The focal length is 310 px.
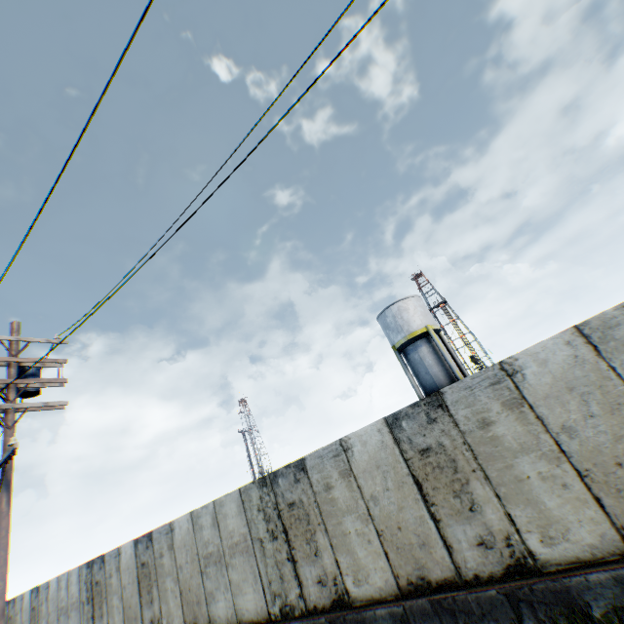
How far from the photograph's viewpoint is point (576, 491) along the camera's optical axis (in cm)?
464

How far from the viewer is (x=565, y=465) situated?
4.76m

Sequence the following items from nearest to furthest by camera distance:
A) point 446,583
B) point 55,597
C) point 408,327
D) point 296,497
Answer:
1. point 446,583
2. point 296,497
3. point 55,597
4. point 408,327

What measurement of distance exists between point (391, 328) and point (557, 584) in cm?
2104

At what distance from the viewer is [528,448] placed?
5055 mm

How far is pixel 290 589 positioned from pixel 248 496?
223cm

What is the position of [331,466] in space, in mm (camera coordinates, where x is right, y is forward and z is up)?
(432, 7094, -3514)

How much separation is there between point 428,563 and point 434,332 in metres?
19.7

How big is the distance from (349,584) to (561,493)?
4.46m

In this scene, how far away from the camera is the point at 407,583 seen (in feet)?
19.0

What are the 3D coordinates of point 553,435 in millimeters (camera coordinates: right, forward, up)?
(3789, 4898, -1936)

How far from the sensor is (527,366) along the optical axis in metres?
5.23

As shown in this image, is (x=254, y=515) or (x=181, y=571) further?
(x=181, y=571)

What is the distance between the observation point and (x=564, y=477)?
187 inches

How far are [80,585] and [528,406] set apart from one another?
18331mm

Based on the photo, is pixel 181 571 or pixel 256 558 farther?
pixel 181 571

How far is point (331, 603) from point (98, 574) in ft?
37.2

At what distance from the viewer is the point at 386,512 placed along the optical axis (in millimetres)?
6207

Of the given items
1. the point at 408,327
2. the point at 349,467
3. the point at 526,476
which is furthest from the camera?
the point at 408,327

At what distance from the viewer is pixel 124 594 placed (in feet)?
36.3

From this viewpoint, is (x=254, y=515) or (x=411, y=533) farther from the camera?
(x=254, y=515)

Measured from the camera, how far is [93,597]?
1230cm

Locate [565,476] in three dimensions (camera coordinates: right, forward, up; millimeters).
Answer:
(3857, 4738, -2495)
